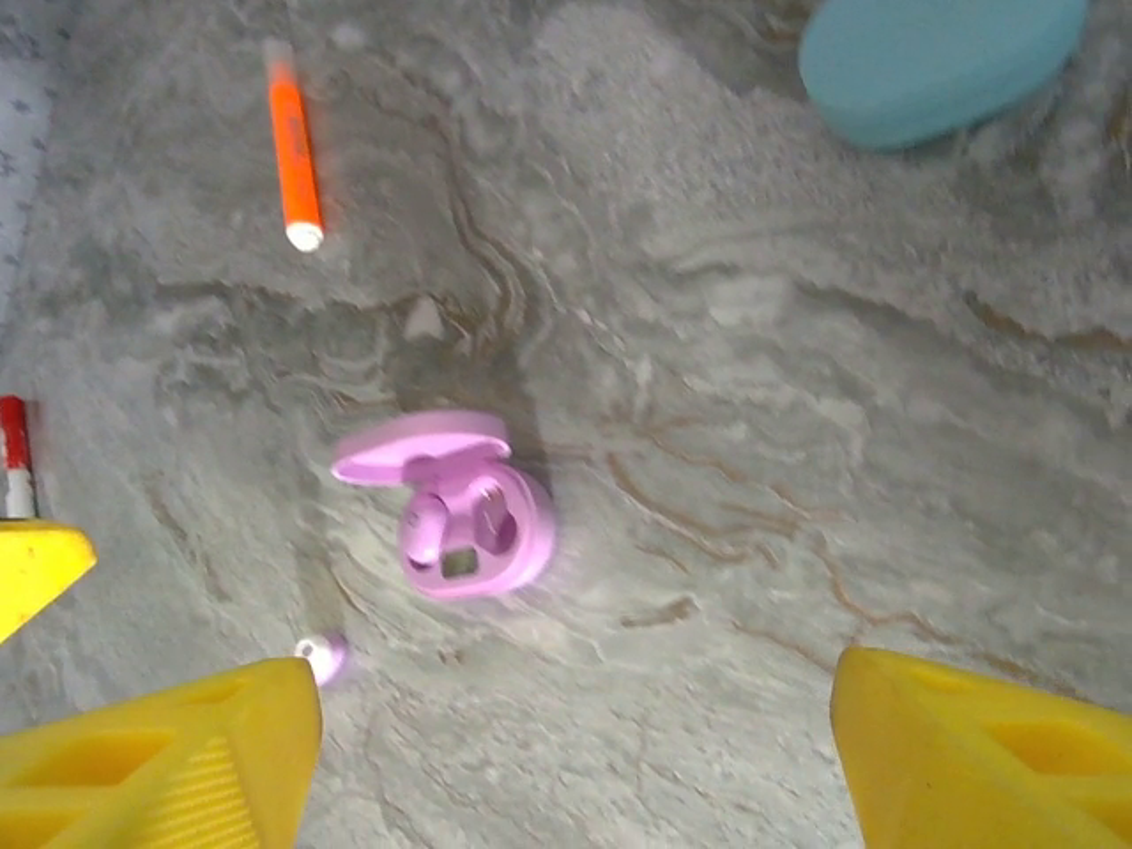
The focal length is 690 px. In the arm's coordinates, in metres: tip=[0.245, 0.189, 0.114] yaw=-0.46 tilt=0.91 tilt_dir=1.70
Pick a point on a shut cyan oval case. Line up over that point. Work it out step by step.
Shut cyan oval case: pixel (938, 53)
Going straight down, the gripper lands at: (809, 652)
Offset right in the image ≈ 0.054 m
Offset up in the image ≈ 0.128 m
Image right, in the arm's axes = (cos(yaw), sin(yaw)) = (cos(-0.46), sin(-0.46)) = (0.896, -0.444)
Image up, in the arm's axes = (-sin(yaw), cos(yaw)) = (0.444, 0.896)
Move = offset right × image right + offset up × image up = 0.054 × (0.896, -0.444) + 0.128 × (0.444, 0.896) = (0.105, 0.091) m
Target = tip + move = (0.245, 0.189) + (0.105, 0.091) = (0.350, 0.280) m
Length of the move = √(0.105² + 0.091²) = 0.139 m
Lined up already (within 0.02 m)? 0.139 ≥ 0.02, so no
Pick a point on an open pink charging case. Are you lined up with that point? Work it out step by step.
Open pink charging case: pixel (464, 522)
Going straight down, the gripper lands at: (809, 652)
Offset right in the image ≈ -0.098 m
Offset up in the image ≈ 0.040 m
Image right, in the arm's axes = (cos(yaw), sin(yaw)) = (cos(-0.46), sin(-0.46)) = (0.896, -0.444)
Image up, in the arm's axes = (-sin(yaw), cos(yaw)) = (0.444, 0.896)
Move = offset right × image right + offset up × image up = -0.098 × (0.896, -0.444) + 0.040 × (0.444, 0.896) = (-0.070, 0.079) m
Target = tip + move = (0.245, 0.189) + (-0.070, 0.079) = (0.175, 0.268) m
Length of the move = √((-0.070)² + 0.079²) = 0.106 m
Lined up (within 0.02 m)? 0.106 ≥ 0.02, so no
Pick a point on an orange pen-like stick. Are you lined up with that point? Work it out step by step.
Orange pen-like stick: pixel (292, 151)
Going straight down, the gripper lands at: (809, 652)
Offset right in the image ≈ -0.214 m
Offset up in the image ≈ 0.232 m
Image right, in the arm's axes = (cos(yaw), sin(yaw)) = (cos(-0.46), sin(-0.46)) = (0.896, -0.444)
Image up, in the arm's axes = (-sin(yaw), cos(yaw)) = (0.444, 0.896)
Move = offset right × image right + offset up × image up = -0.214 × (0.896, -0.444) + 0.232 × (0.444, 0.896) = (-0.089, 0.303) m
Target = tip + move = (0.245, 0.189) + (-0.089, 0.303) = (0.156, 0.492) m
Length of the move = √((-0.089)² + 0.303²) = 0.316 m
Lined up (within 0.02 m)? 0.316 ≥ 0.02, so no
